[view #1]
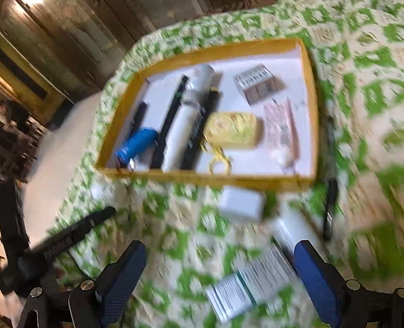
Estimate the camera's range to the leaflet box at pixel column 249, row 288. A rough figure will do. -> That's 13 cm.
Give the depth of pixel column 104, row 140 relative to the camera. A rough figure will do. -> It's 32 cm away.
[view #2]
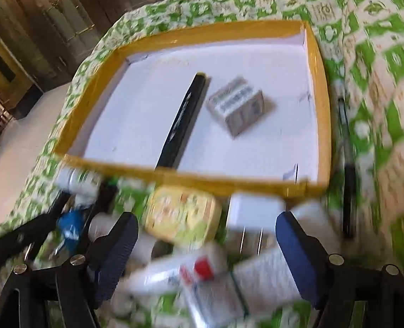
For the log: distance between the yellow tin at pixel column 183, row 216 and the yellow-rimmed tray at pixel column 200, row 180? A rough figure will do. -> I'd say 4 cm.
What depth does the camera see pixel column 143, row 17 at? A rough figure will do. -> Maybe 33 cm.
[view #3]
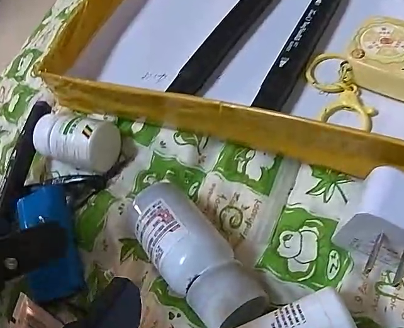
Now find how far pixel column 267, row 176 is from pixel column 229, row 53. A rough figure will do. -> About 9 cm, straight-line.
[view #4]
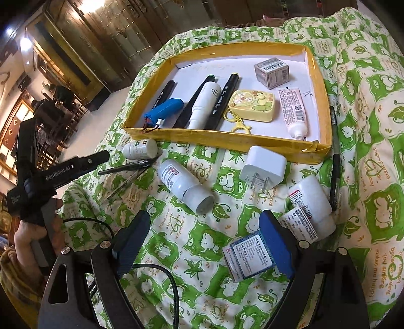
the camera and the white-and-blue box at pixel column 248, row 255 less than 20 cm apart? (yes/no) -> yes
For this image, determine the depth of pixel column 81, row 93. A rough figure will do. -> It's roughly 178 cm from the lens.
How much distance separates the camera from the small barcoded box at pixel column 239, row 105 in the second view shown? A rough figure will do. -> That's 19 cm.
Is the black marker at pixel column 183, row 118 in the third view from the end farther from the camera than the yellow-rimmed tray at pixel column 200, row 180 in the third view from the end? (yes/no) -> yes
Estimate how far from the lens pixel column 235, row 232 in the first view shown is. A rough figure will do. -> Approximately 20 cm.
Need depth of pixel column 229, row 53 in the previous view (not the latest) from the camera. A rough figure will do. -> Around 24 cm.
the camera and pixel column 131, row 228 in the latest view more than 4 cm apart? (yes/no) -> yes
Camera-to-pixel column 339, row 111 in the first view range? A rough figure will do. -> I'd say 17 cm.
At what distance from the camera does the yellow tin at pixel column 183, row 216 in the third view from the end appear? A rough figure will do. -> I'd estimate 18 cm.
